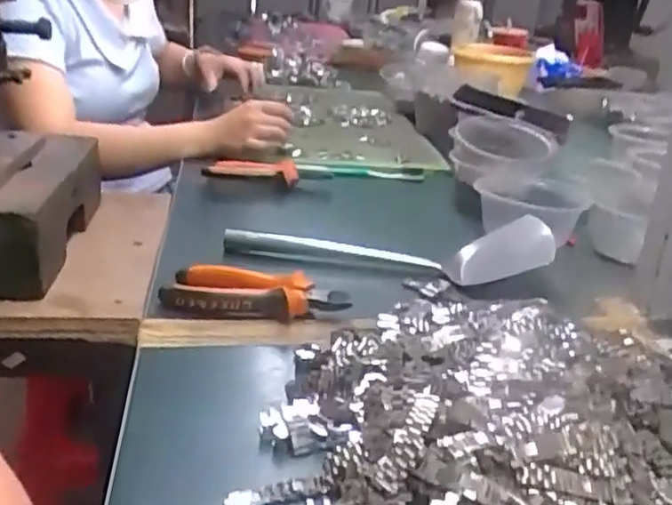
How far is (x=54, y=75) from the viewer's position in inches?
39.79

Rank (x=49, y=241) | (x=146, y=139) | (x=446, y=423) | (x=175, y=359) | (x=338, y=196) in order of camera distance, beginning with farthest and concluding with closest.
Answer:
1. (x=146, y=139)
2. (x=338, y=196)
3. (x=49, y=241)
4. (x=175, y=359)
5. (x=446, y=423)

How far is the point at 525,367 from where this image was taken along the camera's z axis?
42.9cm

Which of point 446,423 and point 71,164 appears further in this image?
point 71,164

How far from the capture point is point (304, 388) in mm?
465

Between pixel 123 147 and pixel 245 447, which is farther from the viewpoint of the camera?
pixel 123 147

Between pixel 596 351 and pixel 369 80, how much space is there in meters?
1.401

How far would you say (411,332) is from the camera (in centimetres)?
51.1

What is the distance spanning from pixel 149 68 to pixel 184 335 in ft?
3.287

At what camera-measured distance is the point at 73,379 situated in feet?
1.839

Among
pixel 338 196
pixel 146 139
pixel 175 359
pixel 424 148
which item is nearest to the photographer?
pixel 175 359

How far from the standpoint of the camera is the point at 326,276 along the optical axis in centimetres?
67.7

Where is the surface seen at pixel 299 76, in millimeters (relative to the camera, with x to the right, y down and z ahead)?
(-92, -437, 1716)

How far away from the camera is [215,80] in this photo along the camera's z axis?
148.6cm

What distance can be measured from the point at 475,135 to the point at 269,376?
1.767ft

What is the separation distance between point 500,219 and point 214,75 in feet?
3.183

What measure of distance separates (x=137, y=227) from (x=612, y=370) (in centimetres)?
58.4

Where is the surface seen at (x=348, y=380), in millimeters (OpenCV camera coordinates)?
(9, 86, 462)

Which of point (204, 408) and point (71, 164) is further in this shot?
point (71, 164)

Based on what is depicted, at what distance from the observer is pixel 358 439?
1.275 feet

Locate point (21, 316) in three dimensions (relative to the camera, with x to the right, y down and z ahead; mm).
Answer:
(-258, 53, 567)

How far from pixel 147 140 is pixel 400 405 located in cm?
76.4

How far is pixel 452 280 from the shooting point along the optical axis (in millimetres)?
635
